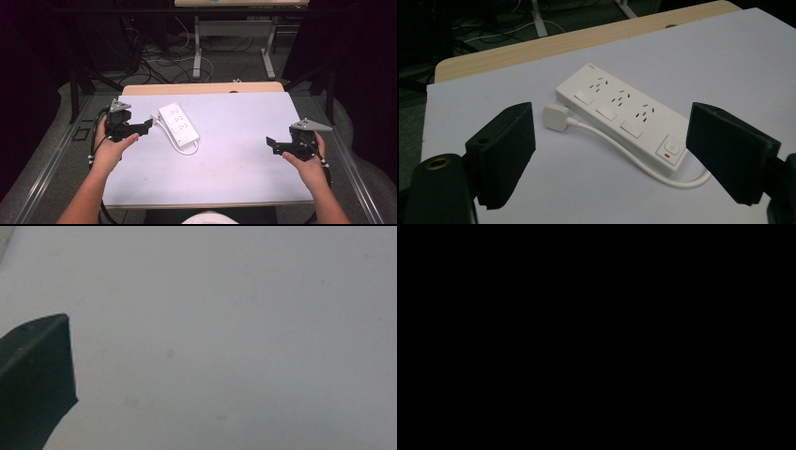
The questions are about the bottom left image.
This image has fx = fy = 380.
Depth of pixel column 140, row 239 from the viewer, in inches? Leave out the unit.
13.4
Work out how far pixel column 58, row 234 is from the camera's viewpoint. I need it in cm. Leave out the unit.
35.3
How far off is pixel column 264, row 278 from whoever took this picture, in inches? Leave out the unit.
11.8
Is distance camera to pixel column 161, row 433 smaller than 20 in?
Yep.
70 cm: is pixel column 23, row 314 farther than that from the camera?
Nope.
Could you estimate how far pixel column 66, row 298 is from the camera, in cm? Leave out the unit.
30.0
